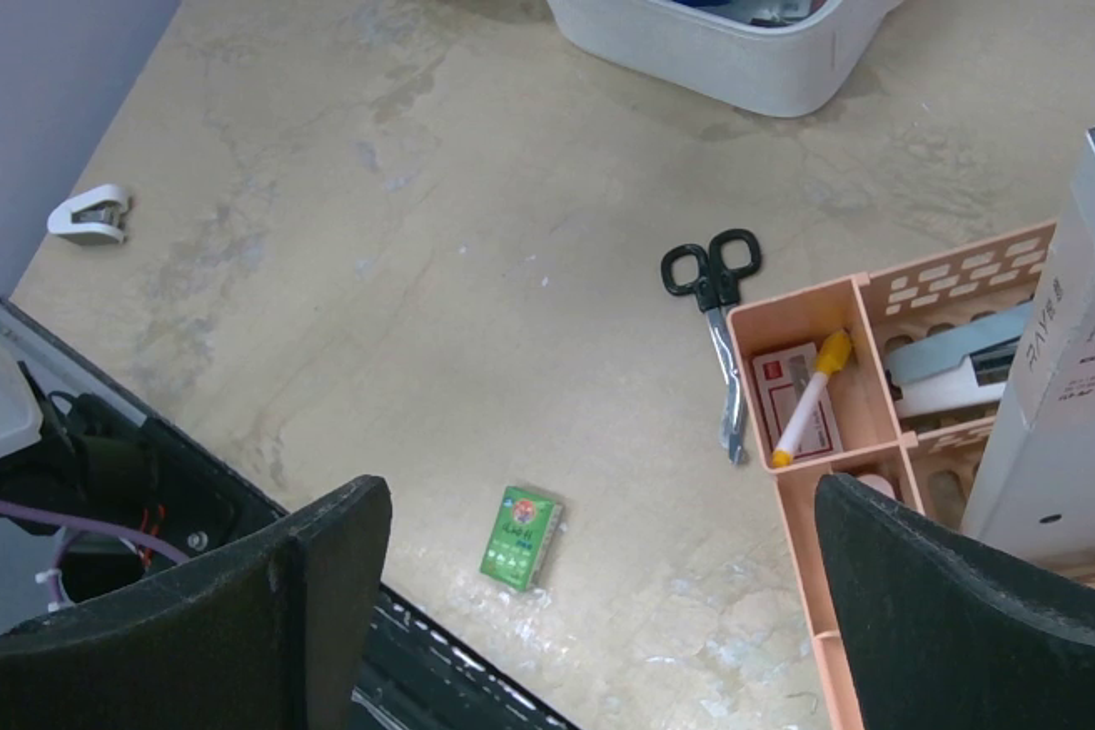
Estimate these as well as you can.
Can u tell how long the small green box is
5.6 centimetres.
Tell me how wide the small green box is.
3.4 centimetres.
Camera-to-small green box range?
44.9 centimetres.
